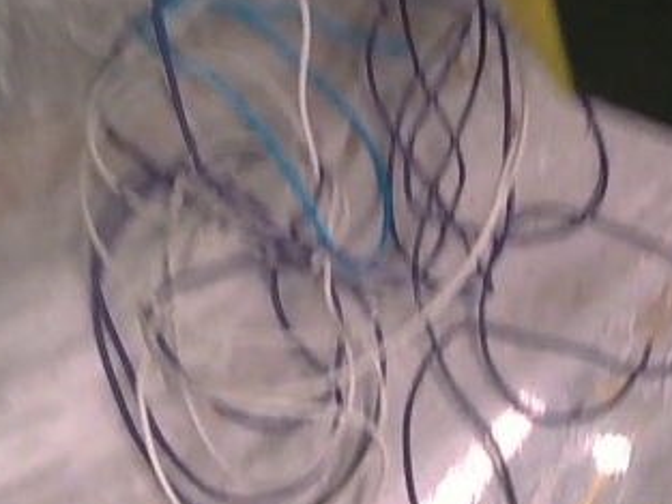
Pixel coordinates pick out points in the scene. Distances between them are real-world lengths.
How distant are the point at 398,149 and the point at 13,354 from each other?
12.6cm

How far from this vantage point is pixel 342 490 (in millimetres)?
238

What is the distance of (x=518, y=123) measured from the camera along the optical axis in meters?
0.279

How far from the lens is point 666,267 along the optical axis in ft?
0.947

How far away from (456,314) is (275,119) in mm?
81

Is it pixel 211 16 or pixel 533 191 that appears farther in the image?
pixel 533 191

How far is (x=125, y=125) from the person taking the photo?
0.236 m

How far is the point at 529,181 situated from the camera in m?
0.276

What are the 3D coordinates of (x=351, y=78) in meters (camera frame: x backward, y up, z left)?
(-0.261, 0.054, -0.005)

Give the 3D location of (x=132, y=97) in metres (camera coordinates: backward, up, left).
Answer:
(-0.238, 0.043, 0.057)

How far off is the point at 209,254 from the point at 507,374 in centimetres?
10.0

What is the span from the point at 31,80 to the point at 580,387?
0.189m

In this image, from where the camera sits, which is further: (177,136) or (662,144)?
(662,144)

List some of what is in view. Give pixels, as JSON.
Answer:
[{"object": "cables", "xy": [310, 282]}]

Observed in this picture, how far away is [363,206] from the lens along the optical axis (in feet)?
0.837

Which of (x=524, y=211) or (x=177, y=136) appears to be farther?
(x=524, y=211)

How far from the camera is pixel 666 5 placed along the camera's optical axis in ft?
0.507

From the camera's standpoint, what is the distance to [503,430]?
25.7 centimetres
